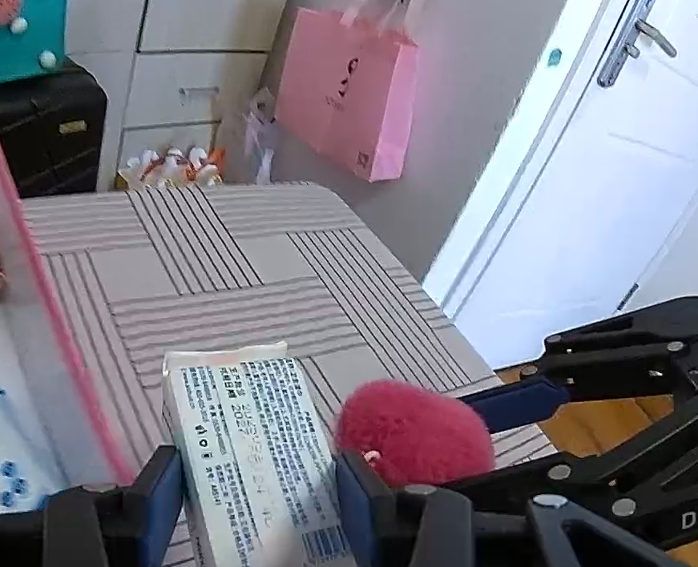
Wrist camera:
Please report the distance between the lens and the white tissue pack at pixel (264, 471). I need it in centimetres.
Answer: 14.5 centimetres
Do you think the red pompom at pixel (412, 431) or the white door at pixel (636, 94) is closer to the camera?
Answer: the red pompom
How far back from the lens is the black suitcase at pixel (43, 134) (centimetres)?
Answer: 85.4 centimetres
which of the pink paper bag at pixel (352, 94) and the striped table at pixel (252, 279) does the camera see from farther away
Answer: the pink paper bag
